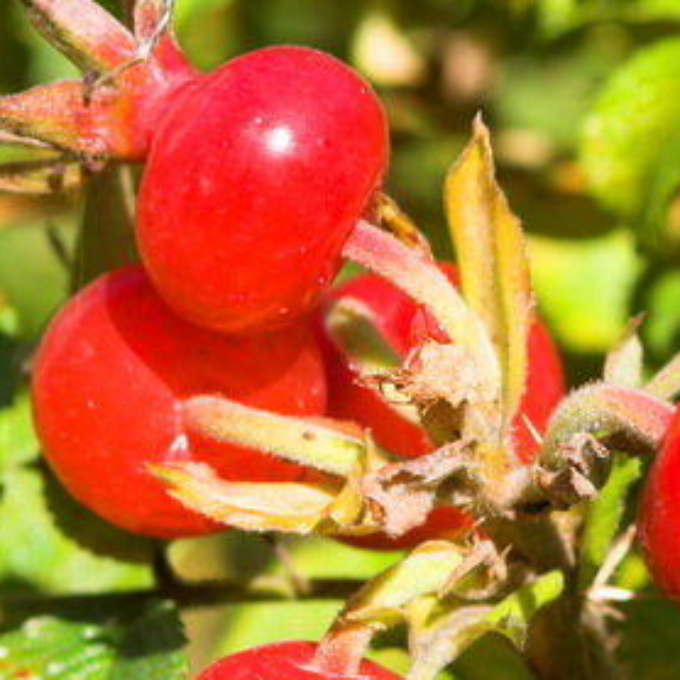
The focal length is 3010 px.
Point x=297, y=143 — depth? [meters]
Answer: roughly 0.238 meters
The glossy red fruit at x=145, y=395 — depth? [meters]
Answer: roughly 0.253 meters
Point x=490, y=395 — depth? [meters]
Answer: roughly 0.246 meters
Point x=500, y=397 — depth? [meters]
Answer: roughly 0.249 meters
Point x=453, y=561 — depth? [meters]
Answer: roughly 0.246 meters
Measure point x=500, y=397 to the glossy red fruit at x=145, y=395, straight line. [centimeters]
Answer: roughly 3.0 centimeters
